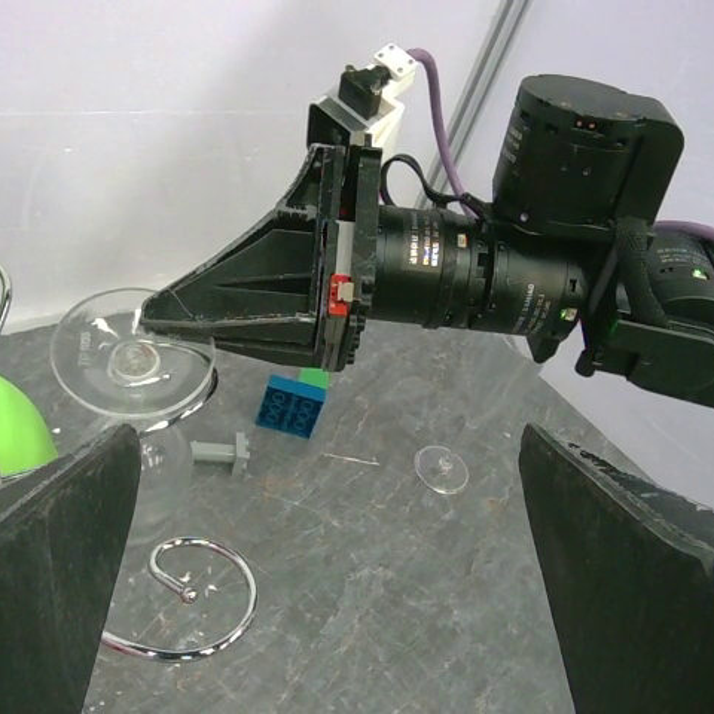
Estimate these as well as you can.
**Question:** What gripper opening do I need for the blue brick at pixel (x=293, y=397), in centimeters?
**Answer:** 6.2 centimeters

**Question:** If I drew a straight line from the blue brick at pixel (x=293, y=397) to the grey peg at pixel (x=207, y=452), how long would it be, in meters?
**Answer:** 0.109 meters

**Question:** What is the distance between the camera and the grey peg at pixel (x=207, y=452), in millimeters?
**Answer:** 649 millimeters

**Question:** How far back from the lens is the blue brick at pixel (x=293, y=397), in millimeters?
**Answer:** 693 millimeters

